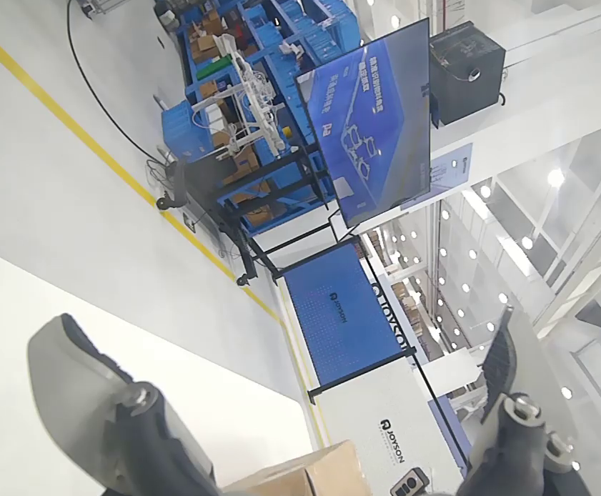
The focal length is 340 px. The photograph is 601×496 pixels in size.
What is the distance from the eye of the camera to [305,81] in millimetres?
2110

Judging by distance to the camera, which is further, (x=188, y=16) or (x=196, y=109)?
(x=188, y=16)

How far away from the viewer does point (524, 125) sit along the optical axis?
3.31m

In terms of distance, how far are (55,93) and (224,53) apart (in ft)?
9.18

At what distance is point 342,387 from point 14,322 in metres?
3.21

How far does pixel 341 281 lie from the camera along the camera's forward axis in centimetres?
377.2

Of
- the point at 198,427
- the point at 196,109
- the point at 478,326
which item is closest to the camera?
the point at 198,427

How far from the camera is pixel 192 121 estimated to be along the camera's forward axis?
9.715 feet

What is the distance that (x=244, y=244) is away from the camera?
300.9 cm

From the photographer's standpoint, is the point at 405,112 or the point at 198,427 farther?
the point at 405,112

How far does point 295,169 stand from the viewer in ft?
9.13

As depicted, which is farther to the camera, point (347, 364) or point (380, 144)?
point (347, 364)

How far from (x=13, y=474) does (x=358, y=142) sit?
8.260ft

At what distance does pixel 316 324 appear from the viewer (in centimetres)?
361.8

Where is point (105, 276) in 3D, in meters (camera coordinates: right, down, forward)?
(-0.783, 0.118, 1.448)

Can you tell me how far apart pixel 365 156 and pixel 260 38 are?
99.47 inches

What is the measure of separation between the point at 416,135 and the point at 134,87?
6.730 feet

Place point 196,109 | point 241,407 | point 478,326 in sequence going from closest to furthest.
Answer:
point 241,407, point 196,109, point 478,326

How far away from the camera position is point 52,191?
140.1cm

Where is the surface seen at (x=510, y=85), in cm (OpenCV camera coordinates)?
(203.0, -159.1, 327.4)

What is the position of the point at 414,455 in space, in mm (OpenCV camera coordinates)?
(961, 1757, 2601)

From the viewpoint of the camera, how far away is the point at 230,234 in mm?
2927

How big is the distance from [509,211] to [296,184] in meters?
4.25
